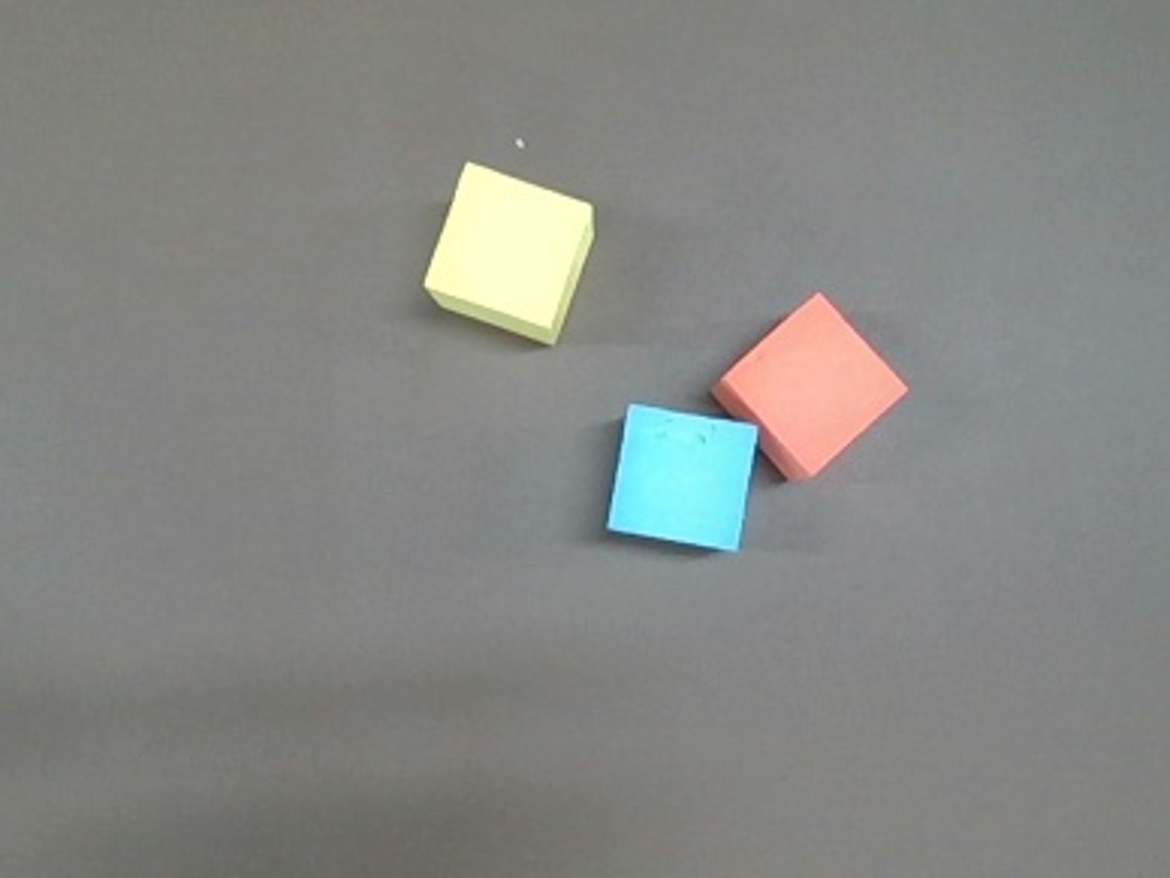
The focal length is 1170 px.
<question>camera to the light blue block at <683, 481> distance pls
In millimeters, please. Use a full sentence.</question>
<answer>Seen from the camera, the light blue block at <683, 481> lies at a depth of 538 mm.</answer>
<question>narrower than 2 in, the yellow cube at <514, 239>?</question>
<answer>nope</answer>
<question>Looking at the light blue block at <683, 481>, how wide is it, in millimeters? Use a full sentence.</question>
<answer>Side to side, the width of the light blue block at <683, 481> is about 58 mm.</answer>
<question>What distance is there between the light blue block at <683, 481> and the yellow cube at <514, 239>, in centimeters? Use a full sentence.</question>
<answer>distance from the light blue block at <683, 481> to the yellow cube at <514, 239> is roughly 13.5 cm</answer>
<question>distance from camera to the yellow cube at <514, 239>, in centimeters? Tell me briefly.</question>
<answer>The yellow cube at <514, 239> sits 53.5 cm from the camera.</answer>
